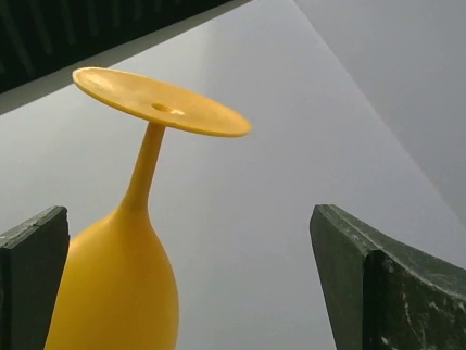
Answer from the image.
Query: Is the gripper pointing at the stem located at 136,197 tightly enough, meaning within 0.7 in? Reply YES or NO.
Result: NO
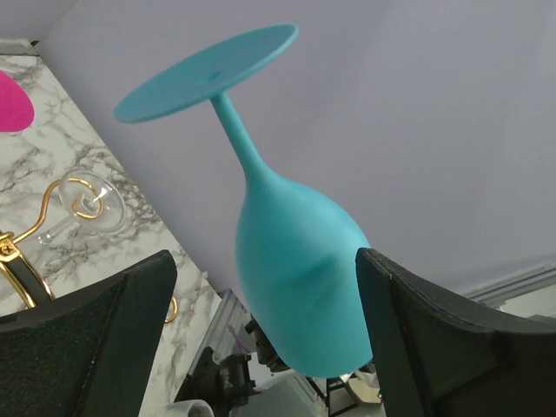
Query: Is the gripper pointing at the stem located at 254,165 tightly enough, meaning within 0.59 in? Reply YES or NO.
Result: NO
